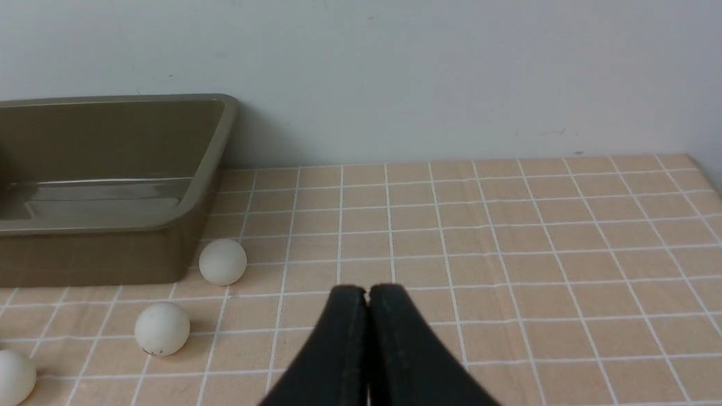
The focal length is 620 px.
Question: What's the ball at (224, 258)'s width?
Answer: about 1.5 inches

